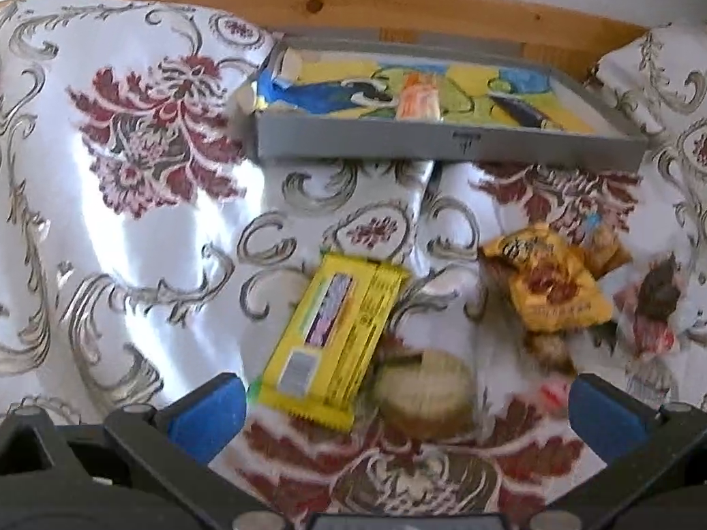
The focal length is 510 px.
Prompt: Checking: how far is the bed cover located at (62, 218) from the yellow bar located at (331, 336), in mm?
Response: 173 millimetres

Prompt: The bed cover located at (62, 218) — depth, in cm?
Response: 24.2 centimetres

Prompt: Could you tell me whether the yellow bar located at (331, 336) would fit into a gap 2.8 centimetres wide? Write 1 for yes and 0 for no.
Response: 0

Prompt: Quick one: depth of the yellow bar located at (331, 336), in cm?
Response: 27.3 centimetres

